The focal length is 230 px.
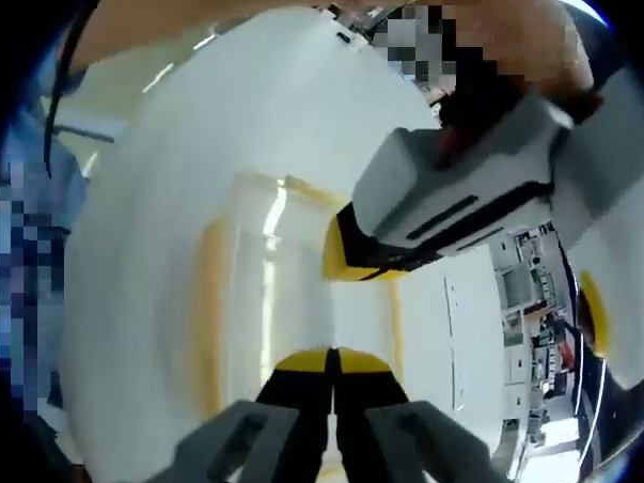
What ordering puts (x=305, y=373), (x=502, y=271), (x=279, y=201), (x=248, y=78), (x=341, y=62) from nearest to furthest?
(x=305, y=373) < (x=279, y=201) < (x=248, y=78) < (x=341, y=62) < (x=502, y=271)

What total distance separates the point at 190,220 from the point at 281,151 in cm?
14.4

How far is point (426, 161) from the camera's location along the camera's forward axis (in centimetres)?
5.0

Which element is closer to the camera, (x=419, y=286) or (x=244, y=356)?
(x=244, y=356)

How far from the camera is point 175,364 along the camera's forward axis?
122mm

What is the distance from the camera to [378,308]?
265 millimetres

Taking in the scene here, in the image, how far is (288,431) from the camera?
0.139 ft

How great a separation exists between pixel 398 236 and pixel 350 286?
0.622 ft

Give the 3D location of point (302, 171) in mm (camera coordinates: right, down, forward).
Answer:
(-24, -87, 269)

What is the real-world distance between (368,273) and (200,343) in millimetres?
137

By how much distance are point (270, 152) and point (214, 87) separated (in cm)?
14.0

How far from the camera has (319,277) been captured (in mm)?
230

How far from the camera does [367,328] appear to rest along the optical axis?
244mm

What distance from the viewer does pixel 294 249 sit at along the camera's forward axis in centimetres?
22.3

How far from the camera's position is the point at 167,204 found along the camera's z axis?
0.16 m

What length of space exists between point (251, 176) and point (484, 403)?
2.560ft

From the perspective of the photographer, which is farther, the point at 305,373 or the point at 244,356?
the point at 244,356

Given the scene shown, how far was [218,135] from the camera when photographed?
212 millimetres

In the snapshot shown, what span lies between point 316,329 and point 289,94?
13.92 inches

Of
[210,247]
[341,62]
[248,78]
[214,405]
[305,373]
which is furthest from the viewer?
[341,62]

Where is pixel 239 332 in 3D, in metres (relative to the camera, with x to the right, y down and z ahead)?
(-0.068, 0.073, 0.163)

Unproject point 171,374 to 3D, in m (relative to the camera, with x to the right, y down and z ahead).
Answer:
(-0.114, 0.097, 0.117)

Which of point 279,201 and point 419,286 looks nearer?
point 279,201
